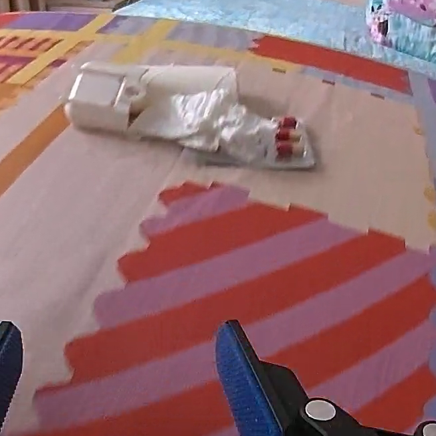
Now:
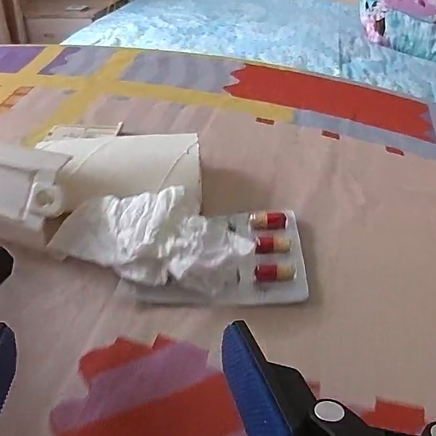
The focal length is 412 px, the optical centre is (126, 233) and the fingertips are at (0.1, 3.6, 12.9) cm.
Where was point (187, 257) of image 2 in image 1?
[233, 127]
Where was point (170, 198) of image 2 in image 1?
[220, 95]
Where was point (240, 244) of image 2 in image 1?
[268, 124]
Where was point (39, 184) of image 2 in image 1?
[127, 83]
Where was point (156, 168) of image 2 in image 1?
[207, 82]
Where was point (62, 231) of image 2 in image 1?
[140, 118]
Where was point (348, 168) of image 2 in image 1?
[341, 102]
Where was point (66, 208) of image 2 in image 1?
[145, 102]
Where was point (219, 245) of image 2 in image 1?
[254, 123]
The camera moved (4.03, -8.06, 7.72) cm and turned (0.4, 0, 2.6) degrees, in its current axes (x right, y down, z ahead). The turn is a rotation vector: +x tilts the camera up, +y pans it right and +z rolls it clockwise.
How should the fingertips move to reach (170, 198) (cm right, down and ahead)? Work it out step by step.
In image 1: (220, 95)
Lens distortion: too large to triangulate
Depth: about 19.0 cm
Right of the camera = (x - centre x) * depth / focal length = (170 - 126) * 19.0 / 412 = 2.0 cm
Down from the camera = (y - centre y) * depth / focal length = (198 - 233) * 19.0 / 412 = -1.6 cm
From the fingertips = (right, down, depth) - fingertips = (2.0, -1.6, 19.0) - (0.1, 3.6, 12.9) = (1.9, -5.2, 6.1) cm
Between the fingers? no
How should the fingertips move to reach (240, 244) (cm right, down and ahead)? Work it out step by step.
In image 1: (268, 124)
Lens distortion: too large to triangulate
Depth: about 18.0 cm
Right of the camera = (x - centre x) * depth / focal length = (240 - 126) * 18.0 / 412 = 5.0 cm
Down from the camera = (y - centre y) * depth / focal length = (244 - 233) * 18.0 / 412 = 0.5 cm
From the fingertips = (right, down, depth) - fingertips = (5.0, 0.5, 18.0) - (0.1, 3.6, 12.9) = (4.9, -3.1, 5.1) cm
Between the fingers? no
